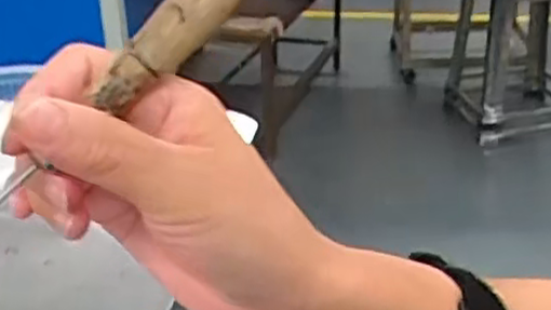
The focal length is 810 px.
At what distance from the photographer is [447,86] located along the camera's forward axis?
2465 mm

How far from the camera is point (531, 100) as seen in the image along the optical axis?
2461 millimetres

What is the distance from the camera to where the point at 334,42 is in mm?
2665

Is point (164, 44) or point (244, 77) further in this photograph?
point (244, 77)

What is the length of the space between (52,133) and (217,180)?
55 millimetres

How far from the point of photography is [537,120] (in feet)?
7.202

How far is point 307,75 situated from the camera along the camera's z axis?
256.6 centimetres

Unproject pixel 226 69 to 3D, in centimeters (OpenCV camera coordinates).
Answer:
(-13.8, -24.0, 226.8)

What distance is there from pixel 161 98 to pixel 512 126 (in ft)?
6.684

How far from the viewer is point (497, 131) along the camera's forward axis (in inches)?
86.80

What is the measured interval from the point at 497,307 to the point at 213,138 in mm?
149

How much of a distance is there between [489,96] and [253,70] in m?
0.671

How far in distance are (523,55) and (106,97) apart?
2257 mm

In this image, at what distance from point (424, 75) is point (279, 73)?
438mm

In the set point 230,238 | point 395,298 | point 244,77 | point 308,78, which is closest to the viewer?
point 230,238

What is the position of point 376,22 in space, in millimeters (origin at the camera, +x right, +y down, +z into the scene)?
(345, -453, 2731)

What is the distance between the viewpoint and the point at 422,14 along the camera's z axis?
8.405 ft

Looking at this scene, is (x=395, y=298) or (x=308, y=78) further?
(x=308, y=78)

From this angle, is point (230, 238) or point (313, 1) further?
point (313, 1)

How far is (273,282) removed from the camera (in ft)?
0.897

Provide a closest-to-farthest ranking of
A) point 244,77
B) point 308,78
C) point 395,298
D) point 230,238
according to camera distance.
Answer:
point 230,238, point 395,298, point 244,77, point 308,78

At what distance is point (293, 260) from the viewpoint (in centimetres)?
27.4

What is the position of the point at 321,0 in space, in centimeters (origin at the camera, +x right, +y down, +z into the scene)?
(14.8, -49.9, 258.6)
